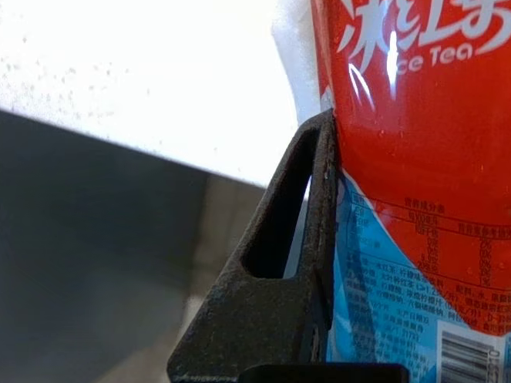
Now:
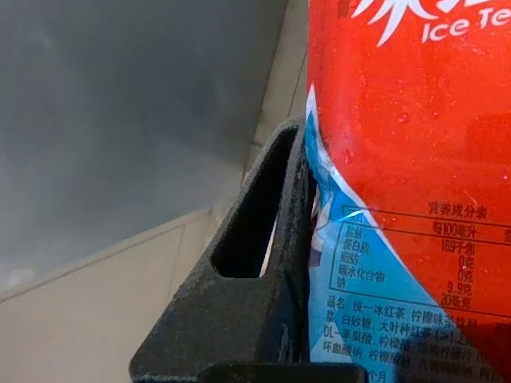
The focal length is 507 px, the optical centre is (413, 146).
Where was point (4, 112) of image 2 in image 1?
out of view
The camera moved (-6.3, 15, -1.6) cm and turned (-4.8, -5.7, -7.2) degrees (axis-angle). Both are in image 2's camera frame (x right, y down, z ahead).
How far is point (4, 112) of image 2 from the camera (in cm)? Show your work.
In image 1: out of view, so can't triangulate
Depth ≈ 67.3 cm
